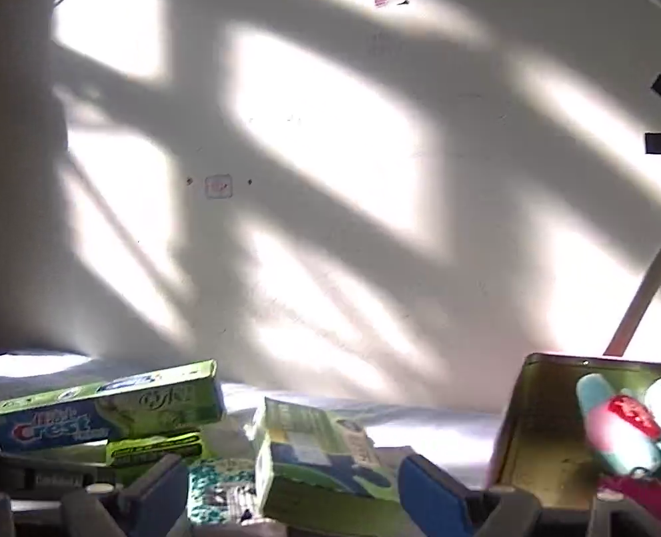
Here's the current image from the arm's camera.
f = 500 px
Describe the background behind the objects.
a pale wall with patches of sunlight
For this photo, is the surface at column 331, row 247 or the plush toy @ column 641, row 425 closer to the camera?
the plush toy @ column 641, row 425
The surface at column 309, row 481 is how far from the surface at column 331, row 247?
~10.8in
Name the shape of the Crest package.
a long rectangular box
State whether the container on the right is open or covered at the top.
open
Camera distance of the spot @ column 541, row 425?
~15.0in
